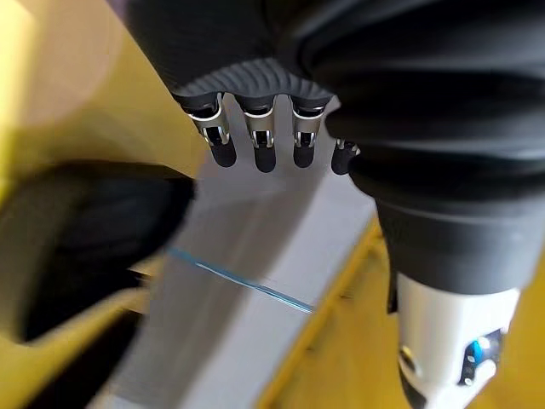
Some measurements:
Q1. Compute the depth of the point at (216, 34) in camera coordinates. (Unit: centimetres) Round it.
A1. 6 centimetres or so.

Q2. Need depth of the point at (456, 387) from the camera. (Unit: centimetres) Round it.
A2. 8 centimetres, roughly.

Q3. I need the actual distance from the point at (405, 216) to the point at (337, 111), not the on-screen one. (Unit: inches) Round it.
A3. I'd say 1 inch.

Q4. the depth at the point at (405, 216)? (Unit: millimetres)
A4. Estimated at 63 millimetres.

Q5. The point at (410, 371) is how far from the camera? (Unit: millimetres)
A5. I'd say 84 millimetres.

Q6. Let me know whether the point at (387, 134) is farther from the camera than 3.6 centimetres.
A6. Yes.

